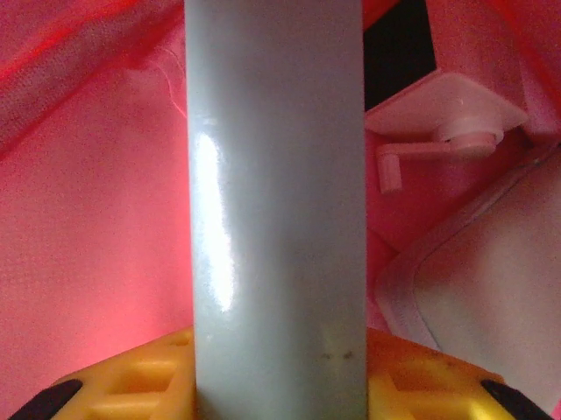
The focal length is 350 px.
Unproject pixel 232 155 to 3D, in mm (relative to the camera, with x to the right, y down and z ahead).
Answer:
(-9, -11, 65)

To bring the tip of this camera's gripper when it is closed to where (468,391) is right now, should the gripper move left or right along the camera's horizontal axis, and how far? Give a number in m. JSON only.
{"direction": "right", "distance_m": 0.032}

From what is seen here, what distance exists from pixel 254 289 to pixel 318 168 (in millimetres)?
26

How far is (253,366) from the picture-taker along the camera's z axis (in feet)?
0.208

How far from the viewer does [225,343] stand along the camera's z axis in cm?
6.3

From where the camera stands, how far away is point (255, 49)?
2.58 inches

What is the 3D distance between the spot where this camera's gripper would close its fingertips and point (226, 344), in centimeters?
3.4

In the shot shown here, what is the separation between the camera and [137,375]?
71 millimetres

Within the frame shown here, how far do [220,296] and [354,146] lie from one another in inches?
1.51

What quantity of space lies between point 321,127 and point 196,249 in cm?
3.4

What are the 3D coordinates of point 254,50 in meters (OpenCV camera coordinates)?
(-0.005, -0.031, 0.066)

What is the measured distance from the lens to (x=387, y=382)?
0.063 metres

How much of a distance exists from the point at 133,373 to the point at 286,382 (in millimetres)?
32

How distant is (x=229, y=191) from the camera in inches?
2.53

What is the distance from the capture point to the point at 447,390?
6.2 cm

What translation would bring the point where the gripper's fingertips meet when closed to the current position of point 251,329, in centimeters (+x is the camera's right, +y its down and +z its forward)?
(-0.6, -1.4, -3.0)

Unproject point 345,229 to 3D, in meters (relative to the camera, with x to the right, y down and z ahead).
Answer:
(0.012, 0.003, 0.066)

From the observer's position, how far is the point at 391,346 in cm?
7.7

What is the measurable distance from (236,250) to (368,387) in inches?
1.40

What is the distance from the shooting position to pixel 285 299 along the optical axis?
0.210 ft

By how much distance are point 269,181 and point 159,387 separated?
0.048 meters
